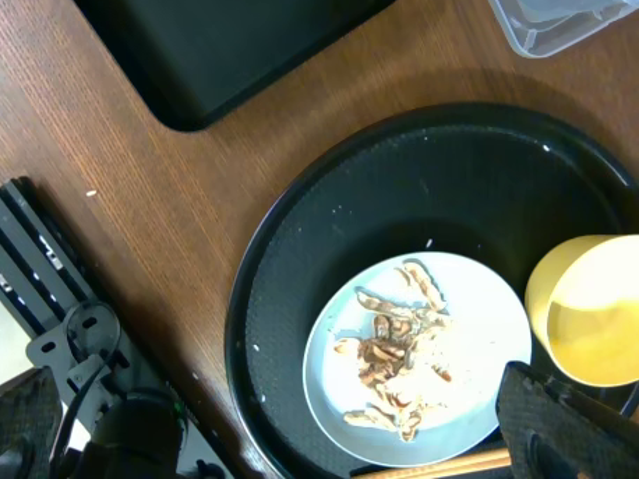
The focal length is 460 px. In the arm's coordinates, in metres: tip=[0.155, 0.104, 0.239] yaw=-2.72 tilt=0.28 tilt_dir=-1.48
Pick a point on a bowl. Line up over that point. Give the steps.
Bowl: at (611, 288)
Where the gripper would land: (251, 209)
Offset right in the picture ≈ 0.295 m
Offset up in the picture ≈ -0.065 m
Picture right, in the arm's axes = (cos(yaw), sin(yaw)) = (cos(-2.72), sin(-2.72)) = (-0.912, -0.409)
Picture up, in the arm's axes = (-sin(yaw), cos(yaw)) = (0.409, -0.912)
Move = offset right * picture right + offset up * picture up = 0.295 * (-0.912, -0.409) + (-0.065) * (0.409, -0.912) = (-0.296, -0.061) m
New position = tip + move = (0.155, 0.104) + (-0.296, -0.061) = (-0.141, 0.043) m
Distance to move = sqrt((-0.296)^2 + (-0.061)^2) = 0.302 m
Already lined up (within 0.02 m)? 0.302 >= 0.02, so no
